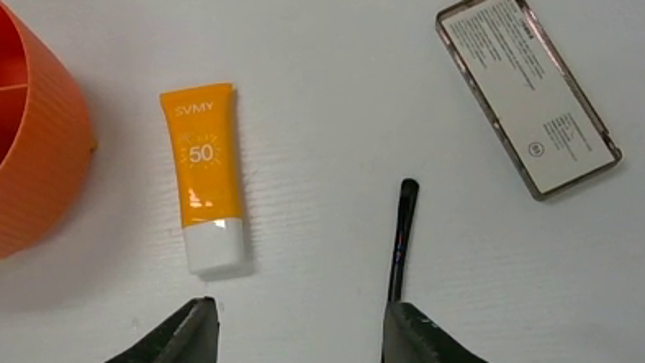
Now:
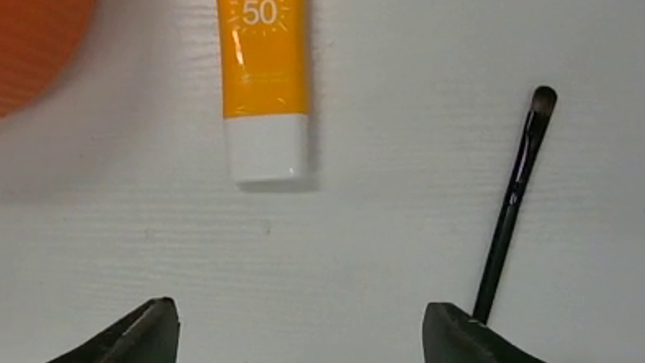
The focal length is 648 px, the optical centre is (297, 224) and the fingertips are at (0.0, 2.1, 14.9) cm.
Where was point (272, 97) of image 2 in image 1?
[215, 208]
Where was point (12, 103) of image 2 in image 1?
[34, 232]
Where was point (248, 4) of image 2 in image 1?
[192, 149]
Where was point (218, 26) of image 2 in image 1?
[174, 167]
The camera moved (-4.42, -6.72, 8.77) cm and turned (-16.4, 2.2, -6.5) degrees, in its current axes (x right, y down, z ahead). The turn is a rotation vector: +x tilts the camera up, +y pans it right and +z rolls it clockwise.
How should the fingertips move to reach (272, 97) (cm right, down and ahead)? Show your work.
In image 1: (215, 208)
Lens distortion: small
Corrected for the turn = (215, 208) rotated by (16.4, -2.2, 6.5) degrees = (198, 4)
Parallax in y = 4 - 97 = -93 px
Pixels from centre = 4 - 224 = -220 px
Depth = (focal length * move down - pixels from centre * move ahead) / parallax = (648 * (-6.72) - (-220) * 8.77) / (-93) = (-4354.56 - (-1929.4)) / (-93) = -2425.16 / (-93) = 26.1 cm
Right of the camera = (x - centre x) * depth / focal length = (272 - 297) * 26.1 / 648 = -1.0 cm
Down from the camera = (y - centre y) * depth / focal length = (97 - 224) * 26.1 / 648 = -5.1 cm
From the fingertips = (right, down, depth) - fingertips = (-1.0, -5.1, 26.1) - (0.0, 2.1, 14.9) = (-1.0, -7.2, 11.2) cm
Would closing now pinch that exact spot? no
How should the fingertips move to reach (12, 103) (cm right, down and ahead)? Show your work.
In image 1: (34, 232)
Lens distortion: small
Corrected for the turn = (34, 232) rotated by (16.4, -2.2, 6.5) degrees = (3, 7)
Parallax in y = 7 - 103 = -96 px
Pixels from centre = 7 - 224 = -217 px
Depth = (focal length * move down - pixels from centre * move ahead) / parallax = (648 * (-6.72) - (-217) * 8.77) / (-96) = (-4354.56 - (-1903.09)) / (-96) = -2451.47 / (-96) = 25.5 cm
Right of the camera = (x - centre x) * depth / focal length = (12 - 297) * 25.5 / 648 = -11.2 cm
Down from the camera = (y - centre y) * depth / focal length = (103 - 224) * 25.5 / 648 = -4.8 cm
From the fingertips = (right, down, depth) - fingertips = (-11.2, -4.8, 25.5) - (0.0, 2.1, 14.9) = (-11.2, -6.9, 10.6) cm
Would closing now pinch that exact spot? no
